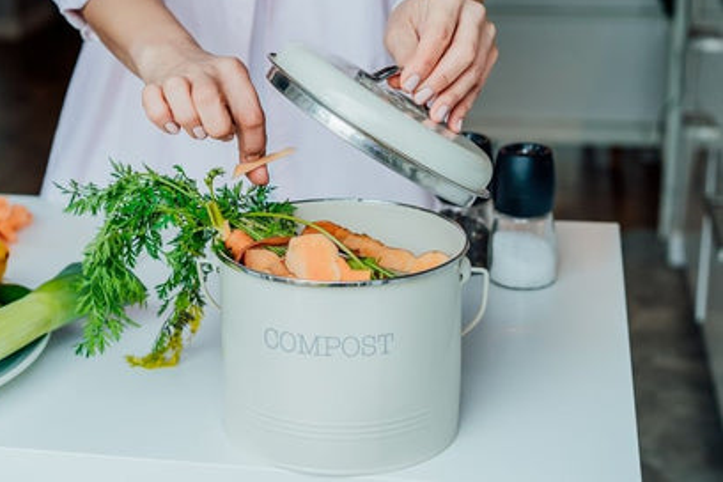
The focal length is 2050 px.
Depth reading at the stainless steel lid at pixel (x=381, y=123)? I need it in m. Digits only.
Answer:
1.43
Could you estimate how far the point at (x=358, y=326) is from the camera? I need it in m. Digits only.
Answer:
1.43
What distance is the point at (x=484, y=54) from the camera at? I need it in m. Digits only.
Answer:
1.65
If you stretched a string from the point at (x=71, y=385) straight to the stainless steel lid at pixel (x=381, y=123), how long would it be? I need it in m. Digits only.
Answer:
0.36
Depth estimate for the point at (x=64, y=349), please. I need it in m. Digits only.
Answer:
1.68
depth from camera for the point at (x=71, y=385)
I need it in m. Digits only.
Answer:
1.62
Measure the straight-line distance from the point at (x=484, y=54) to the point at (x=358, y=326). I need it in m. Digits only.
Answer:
0.32
